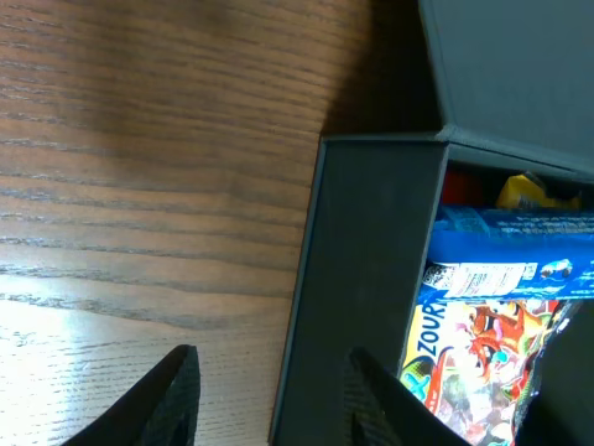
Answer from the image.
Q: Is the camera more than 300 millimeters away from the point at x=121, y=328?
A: No
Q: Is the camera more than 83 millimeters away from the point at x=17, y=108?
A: Yes
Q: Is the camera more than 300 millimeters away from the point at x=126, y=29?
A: No
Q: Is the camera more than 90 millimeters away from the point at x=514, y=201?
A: Yes
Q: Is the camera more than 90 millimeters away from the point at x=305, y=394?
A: Yes
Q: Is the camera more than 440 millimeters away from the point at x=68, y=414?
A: No
